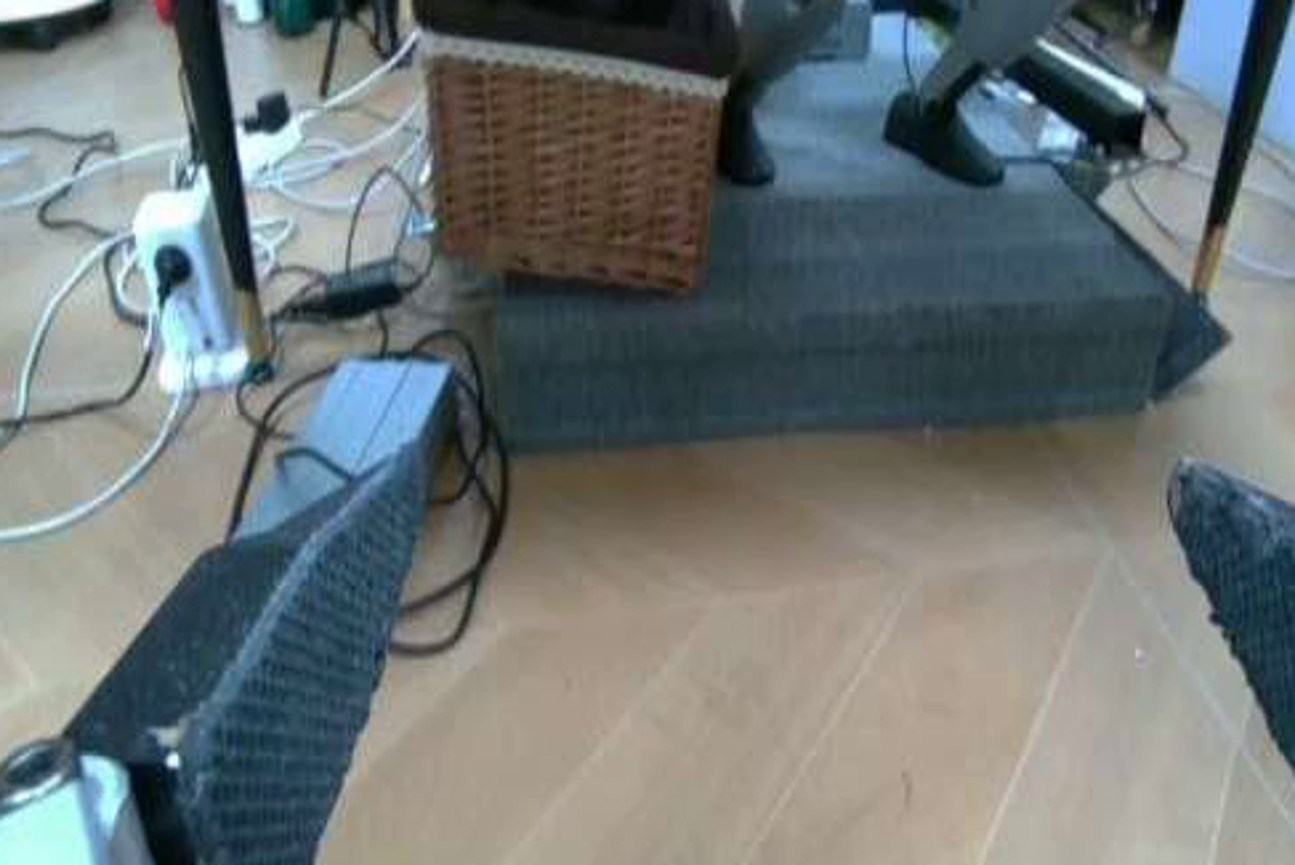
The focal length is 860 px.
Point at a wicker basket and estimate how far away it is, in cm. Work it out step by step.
Position in the image: (570, 158)
Endpoints: (434, 147), (710, 184)
Span in the image = sqrt((710 - 434)^2 + (184 - 147)^2) = 278 px
Physical span ≈ 28.7 cm
Depth = focal length * physical span / span in the image = 860 * 28.7 / 278 = 88.8 cm
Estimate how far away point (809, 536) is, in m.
0.888
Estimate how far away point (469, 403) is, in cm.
102.7
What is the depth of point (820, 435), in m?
1.002
